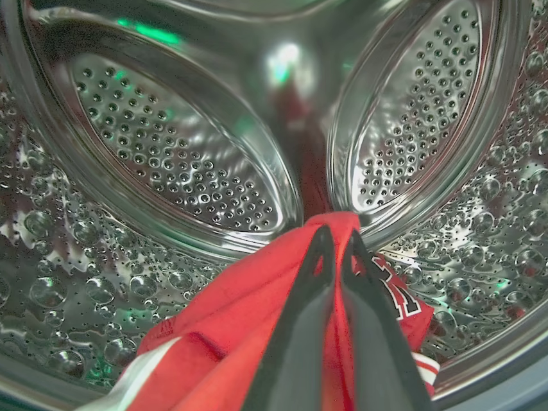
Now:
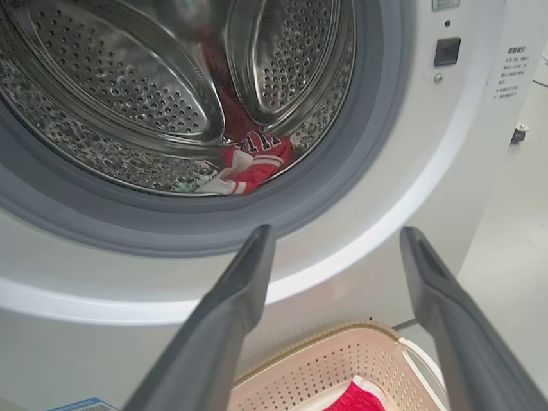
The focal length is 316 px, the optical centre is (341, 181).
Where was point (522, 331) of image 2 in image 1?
out of view
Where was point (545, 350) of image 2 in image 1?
out of view
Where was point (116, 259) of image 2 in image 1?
out of view
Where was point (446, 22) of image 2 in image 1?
out of view
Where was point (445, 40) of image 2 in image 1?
out of view
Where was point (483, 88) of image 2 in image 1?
out of view
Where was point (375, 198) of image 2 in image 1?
out of view
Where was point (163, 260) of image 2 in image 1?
out of view
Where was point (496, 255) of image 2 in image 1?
out of view
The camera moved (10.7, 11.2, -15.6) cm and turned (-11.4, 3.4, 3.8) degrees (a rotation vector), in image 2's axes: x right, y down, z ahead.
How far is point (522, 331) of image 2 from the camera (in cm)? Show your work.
In image 1: out of view, so can't triangulate
Estimated depth: about 53.0 cm
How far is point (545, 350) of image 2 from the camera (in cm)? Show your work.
In image 1: out of view, so can't triangulate
Estimated depth: about 50.6 cm
